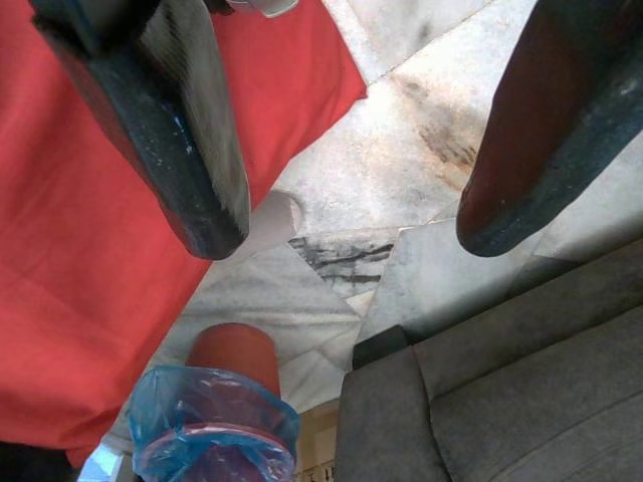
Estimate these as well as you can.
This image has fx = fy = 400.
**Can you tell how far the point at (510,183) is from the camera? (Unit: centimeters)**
7.7 centimeters.

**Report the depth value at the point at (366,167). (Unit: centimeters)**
66.7 centimeters.

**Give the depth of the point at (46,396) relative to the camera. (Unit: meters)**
0.340 meters.

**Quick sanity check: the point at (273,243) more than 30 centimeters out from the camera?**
Yes.

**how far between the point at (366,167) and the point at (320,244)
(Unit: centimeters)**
17.4 centimeters.

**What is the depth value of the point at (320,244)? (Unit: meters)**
0.754 meters.

